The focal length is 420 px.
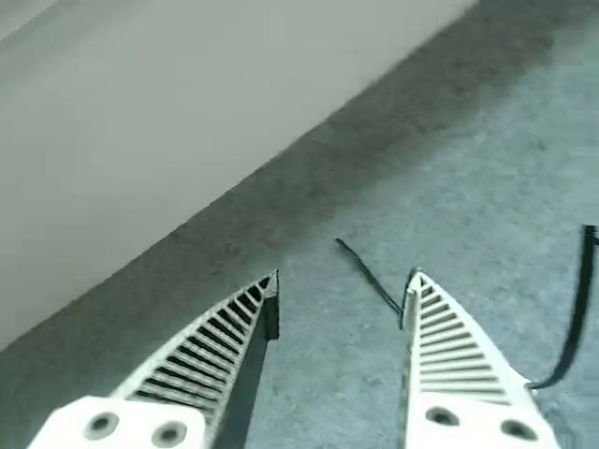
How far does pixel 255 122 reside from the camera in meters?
0.41

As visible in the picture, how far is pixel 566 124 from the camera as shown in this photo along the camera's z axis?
355mm

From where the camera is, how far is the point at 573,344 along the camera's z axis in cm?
28.9

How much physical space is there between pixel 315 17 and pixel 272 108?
0.09 metres

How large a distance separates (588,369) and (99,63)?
392 millimetres

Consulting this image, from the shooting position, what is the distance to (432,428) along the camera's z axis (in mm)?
70

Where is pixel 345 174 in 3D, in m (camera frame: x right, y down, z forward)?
(0.045, -0.050, 0.409)

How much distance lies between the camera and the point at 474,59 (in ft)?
1.36

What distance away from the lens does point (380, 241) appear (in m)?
0.37

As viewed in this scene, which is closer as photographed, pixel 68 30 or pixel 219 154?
pixel 68 30

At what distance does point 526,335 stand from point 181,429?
295mm

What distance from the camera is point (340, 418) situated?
0.32 metres

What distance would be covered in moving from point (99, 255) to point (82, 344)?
9.0 centimetres

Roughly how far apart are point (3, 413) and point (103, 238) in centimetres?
20.4

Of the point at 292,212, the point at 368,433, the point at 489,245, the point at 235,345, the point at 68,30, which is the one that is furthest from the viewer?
the point at 292,212

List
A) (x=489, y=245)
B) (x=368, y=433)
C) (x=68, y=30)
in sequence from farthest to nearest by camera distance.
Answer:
(x=489, y=245)
(x=368, y=433)
(x=68, y=30)

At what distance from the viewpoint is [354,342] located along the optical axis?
338 mm

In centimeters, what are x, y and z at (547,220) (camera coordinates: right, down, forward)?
(19.2, -0.5, 32.9)

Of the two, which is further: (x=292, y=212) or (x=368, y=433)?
(x=292, y=212)

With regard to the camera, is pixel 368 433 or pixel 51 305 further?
pixel 51 305

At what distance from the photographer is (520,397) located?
7.9 cm

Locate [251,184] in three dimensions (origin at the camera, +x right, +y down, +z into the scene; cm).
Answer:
(-5.0, -4.4, 44.4)

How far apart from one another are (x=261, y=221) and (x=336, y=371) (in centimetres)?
16.2
